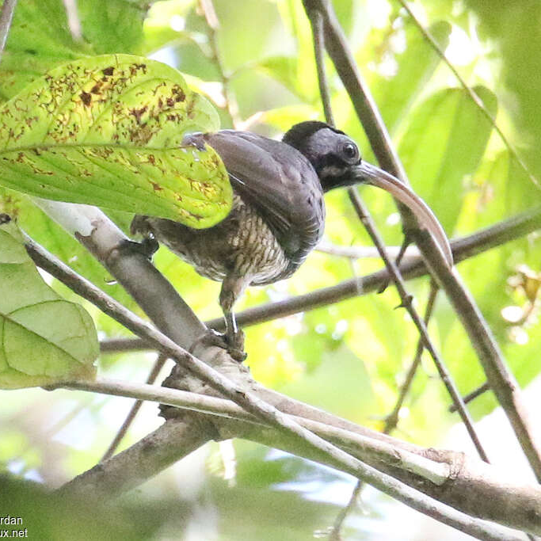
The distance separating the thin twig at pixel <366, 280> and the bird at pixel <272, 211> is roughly 0.10 m.
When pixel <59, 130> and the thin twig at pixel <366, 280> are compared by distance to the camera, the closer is pixel <59, 130>.
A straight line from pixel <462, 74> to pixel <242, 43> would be 0.18 m long.
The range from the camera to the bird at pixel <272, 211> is 0.78 m.
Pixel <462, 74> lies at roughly 0.78 m from the camera.
